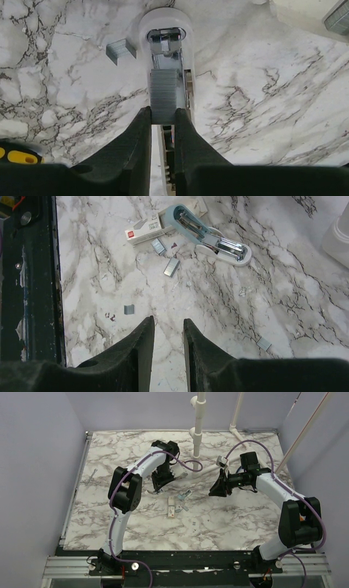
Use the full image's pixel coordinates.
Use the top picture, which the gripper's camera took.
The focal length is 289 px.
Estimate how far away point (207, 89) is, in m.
0.197
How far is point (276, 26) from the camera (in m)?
0.154
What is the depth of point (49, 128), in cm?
22.3
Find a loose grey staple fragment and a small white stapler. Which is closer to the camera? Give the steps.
Loose grey staple fragment: pixel (119, 50), depth ~ 15.9 cm
Small white stapler: pixel (166, 16), depth ~ 13.5 cm
Depths: 13.5 < 15.9
Closer to the camera: small white stapler
